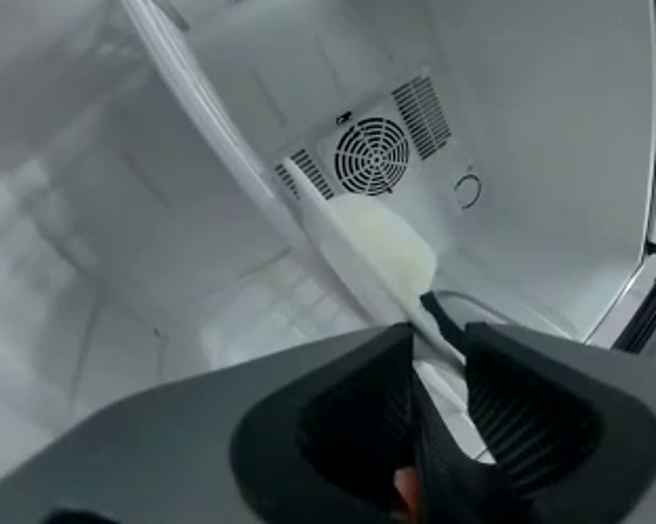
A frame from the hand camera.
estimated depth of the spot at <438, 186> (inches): 13.7
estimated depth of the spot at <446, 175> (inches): 13.5
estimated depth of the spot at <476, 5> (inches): 7.4
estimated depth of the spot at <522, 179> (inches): 12.1
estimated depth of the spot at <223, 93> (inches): 9.2
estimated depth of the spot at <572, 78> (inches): 6.5
